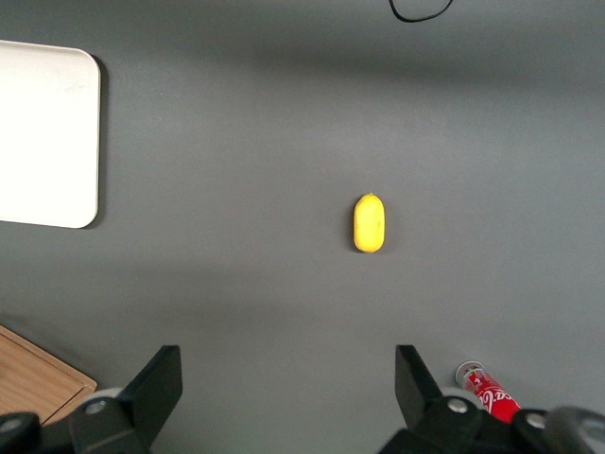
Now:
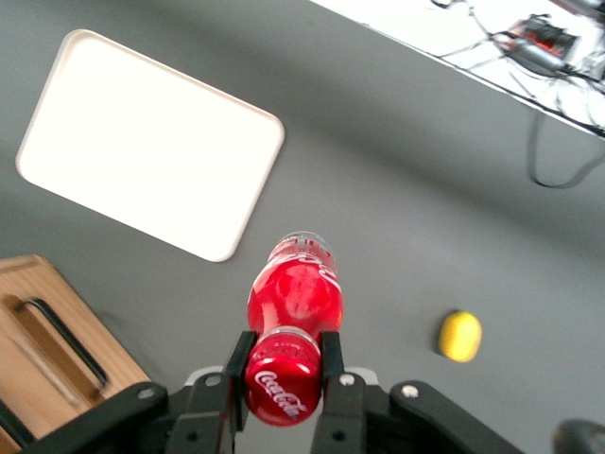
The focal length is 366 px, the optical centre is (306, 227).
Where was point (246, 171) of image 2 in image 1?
[77, 120]
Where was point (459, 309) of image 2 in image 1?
[363, 193]
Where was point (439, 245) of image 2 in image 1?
[314, 129]
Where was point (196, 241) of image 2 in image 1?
[56, 211]
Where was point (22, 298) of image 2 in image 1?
out of view
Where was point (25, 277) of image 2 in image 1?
out of view
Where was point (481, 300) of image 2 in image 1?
[384, 175]
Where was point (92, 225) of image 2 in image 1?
out of view
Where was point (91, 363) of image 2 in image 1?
out of view
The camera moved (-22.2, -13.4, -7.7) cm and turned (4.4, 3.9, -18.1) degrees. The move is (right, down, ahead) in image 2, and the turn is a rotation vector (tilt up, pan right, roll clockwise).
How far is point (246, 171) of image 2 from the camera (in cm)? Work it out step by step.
Same point in image 1: (77, 120)
Lens distortion: small
With the camera's turn undone = (77, 120) rotated by (-4.4, -3.9, 18.1) degrees = (90, 76)
Disparity in x = 90 − 246 = -156 px
Pixels from centre = 90 − 306 = -216 px
Depth = (focal length × move right − pixels from centre × move ahead) / disparity = (366 × (-22.2) − (-216) × (-7.7)) / (-156) = (-8125.2 − 1663.2) / (-156) = -9788.4 / (-156) = 62.7 cm
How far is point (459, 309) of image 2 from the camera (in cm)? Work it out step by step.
Same point in image 1: (363, 193)
Lens distortion: small
With the camera's turn undone = (363, 193) rotated by (-4.4, -3.9, 18.1) degrees = (341, 236)
Disparity in x = 341 − 459 = -118 px
Pixels from centre = 341 − 306 = 35 px
Depth = (focal length × move right − pixels from centre × move ahead) / disparity = (366 × (-22.2) − 35 × (-7.7)) / (-118) = (-8125.2 − (-269.5)) / (-118) = -7855.7 / (-118) = 66.6 cm
